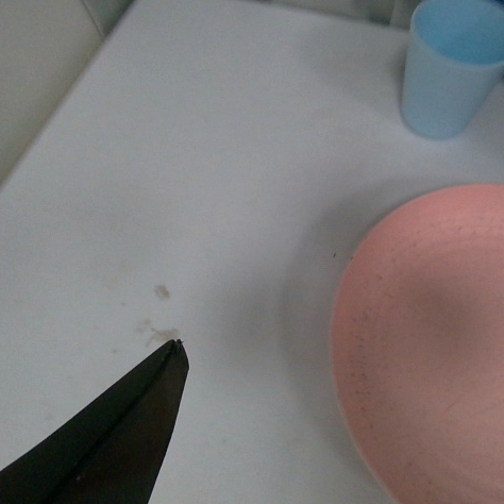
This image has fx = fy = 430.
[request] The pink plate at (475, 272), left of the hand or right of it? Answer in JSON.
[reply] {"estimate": "right"}
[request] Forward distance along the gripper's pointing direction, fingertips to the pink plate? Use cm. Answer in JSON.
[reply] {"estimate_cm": 17.5}
